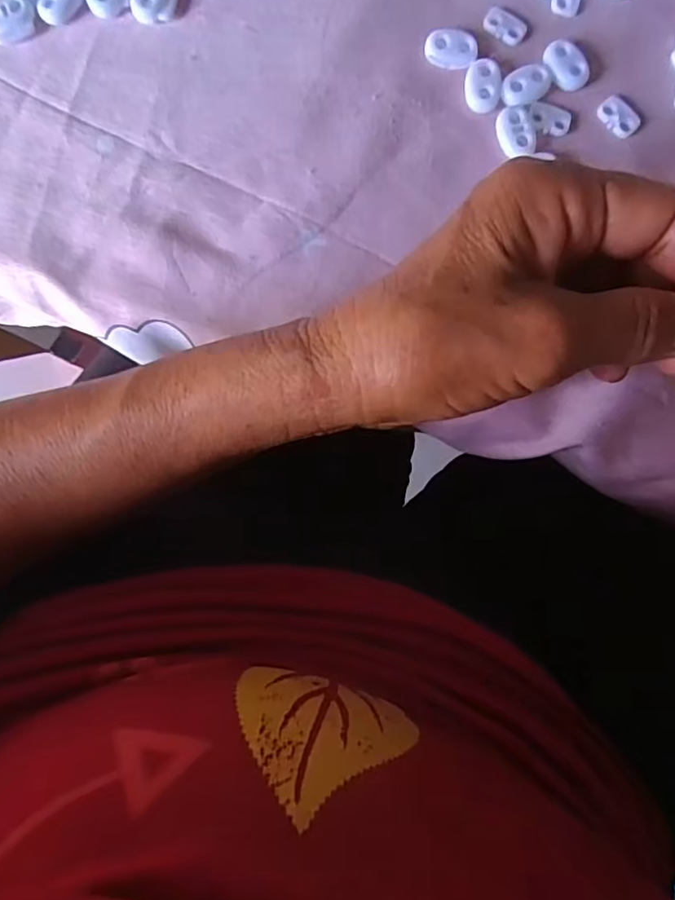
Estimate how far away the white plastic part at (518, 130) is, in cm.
25.0
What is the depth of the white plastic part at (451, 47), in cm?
25.2
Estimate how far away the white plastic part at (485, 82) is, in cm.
25.1
